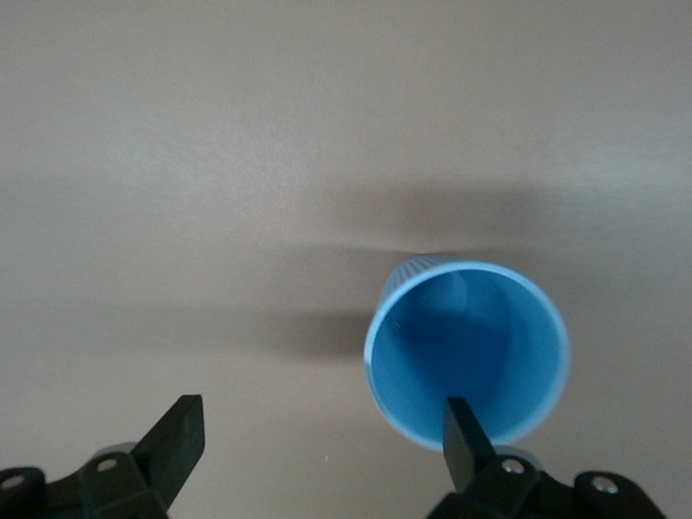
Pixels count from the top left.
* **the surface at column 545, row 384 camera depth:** 18.2 cm.
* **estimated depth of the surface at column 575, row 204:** 25.6 cm.
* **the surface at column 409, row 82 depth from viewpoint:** 24.5 cm.
